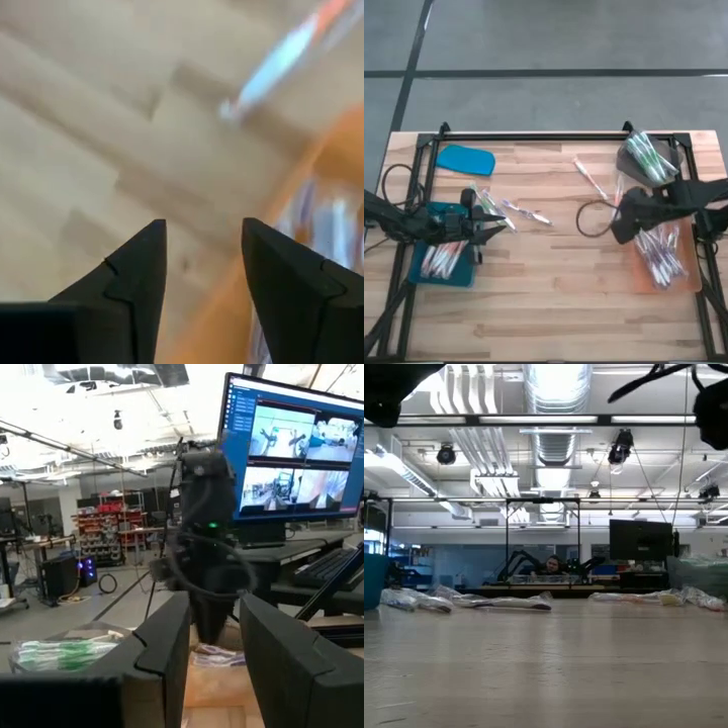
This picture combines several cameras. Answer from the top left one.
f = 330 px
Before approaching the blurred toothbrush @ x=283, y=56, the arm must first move 53 millimetres to the right and 56 millimetres up.
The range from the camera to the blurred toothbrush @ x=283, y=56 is 202 millimetres.
